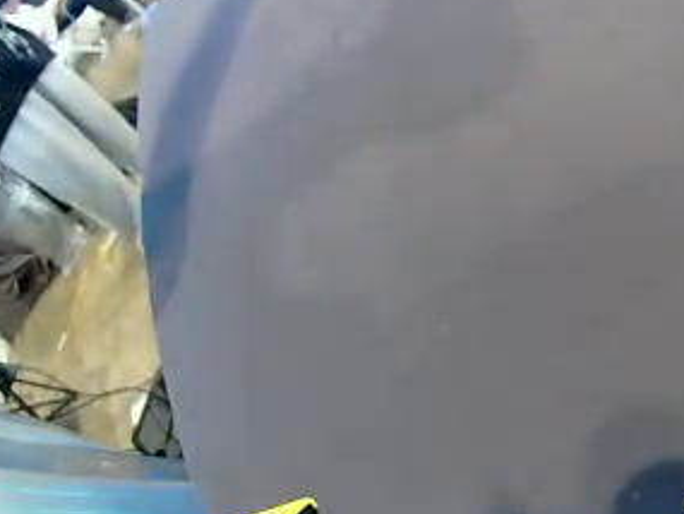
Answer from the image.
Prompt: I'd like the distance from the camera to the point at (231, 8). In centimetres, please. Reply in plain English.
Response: The distance from the camera to the point at (231, 8) is 64 centimetres.

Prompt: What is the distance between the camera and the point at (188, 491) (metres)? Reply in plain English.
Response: The range from the camera to the point at (188, 491) is 0.70 metres.

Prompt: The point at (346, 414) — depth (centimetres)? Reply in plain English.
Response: The point at (346, 414) appears at a camera distance of 31 centimetres.

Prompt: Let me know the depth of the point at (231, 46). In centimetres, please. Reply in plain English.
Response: The range from the camera to the point at (231, 46) is 59 centimetres.

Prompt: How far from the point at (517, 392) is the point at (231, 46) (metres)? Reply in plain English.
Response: The point at (231, 46) and the point at (517, 392) are 0.53 metres apart.

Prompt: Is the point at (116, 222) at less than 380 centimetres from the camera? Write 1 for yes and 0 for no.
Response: 1

